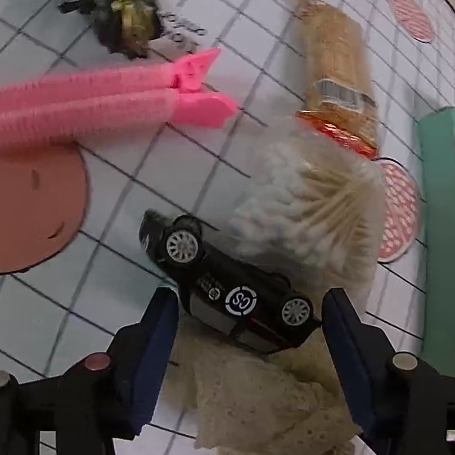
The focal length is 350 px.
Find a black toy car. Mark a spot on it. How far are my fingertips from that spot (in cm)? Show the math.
Where the fingertips would meet: at (246, 298), depth ≈ 13.1 cm
Black toy car: at (249, 304), depth ≈ 11.0 cm
Forward = object depth - fingertip depth = 11.0 - 13.1 = -2.1 cm
Right of the fingertips ≈ 0.1 cm
Down from the fingertips ≈ -0.3 cm
Distance = √(forward² + right² + down²) = √((-2.1)² + 0.1² + (-0.3)²) = 2.1 cm
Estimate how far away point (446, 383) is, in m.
0.07
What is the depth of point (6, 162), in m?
0.11
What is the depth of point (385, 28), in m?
0.24
